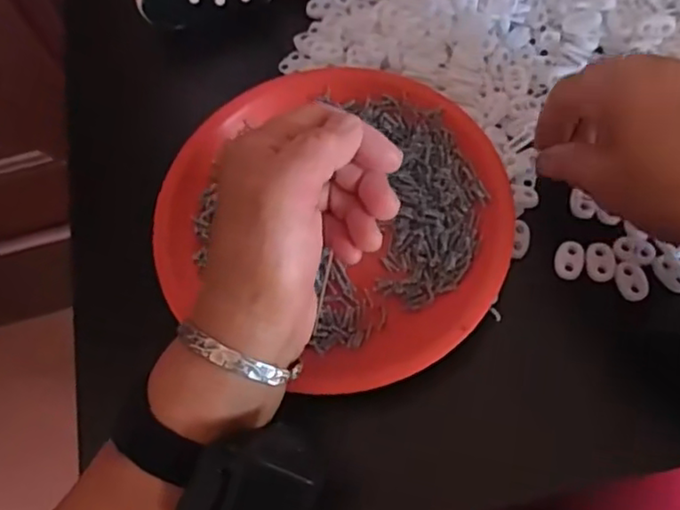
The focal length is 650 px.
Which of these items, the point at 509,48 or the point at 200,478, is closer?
the point at 200,478

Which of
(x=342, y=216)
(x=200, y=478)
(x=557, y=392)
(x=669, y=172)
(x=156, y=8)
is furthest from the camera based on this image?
(x=156, y=8)

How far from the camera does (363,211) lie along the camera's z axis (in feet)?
1.01

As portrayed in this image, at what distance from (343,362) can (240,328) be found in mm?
90

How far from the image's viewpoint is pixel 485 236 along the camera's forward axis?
352 millimetres

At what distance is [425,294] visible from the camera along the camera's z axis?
0.35m

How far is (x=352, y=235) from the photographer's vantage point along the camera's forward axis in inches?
12.24

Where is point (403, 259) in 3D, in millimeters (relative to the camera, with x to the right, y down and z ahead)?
(36, 3, 366)

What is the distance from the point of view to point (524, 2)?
40.8 cm

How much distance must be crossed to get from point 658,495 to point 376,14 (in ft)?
1.16

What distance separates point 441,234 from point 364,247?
0.07m

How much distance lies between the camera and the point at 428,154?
0.38m

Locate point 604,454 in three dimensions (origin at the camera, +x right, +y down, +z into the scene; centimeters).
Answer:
(14.8, 11.1, 36.0)

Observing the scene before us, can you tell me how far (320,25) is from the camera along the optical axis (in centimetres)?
43.6

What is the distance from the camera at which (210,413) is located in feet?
0.83

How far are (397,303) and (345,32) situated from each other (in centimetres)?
18.8

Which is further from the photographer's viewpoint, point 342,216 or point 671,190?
point 342,216

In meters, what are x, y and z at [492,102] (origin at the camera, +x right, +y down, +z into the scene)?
(0.094, -0.094, 0.396)

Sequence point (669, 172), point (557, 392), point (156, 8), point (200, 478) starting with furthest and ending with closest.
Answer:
1. point (156, 8)
2. point (557, 392)
3. point (669, 172)
4. point (200, 478)

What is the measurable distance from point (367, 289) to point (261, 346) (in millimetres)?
116

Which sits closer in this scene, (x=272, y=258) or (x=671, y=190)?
(x=272, y=258)

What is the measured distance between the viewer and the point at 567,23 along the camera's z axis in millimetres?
405

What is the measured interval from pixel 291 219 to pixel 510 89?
21.7 centimetres
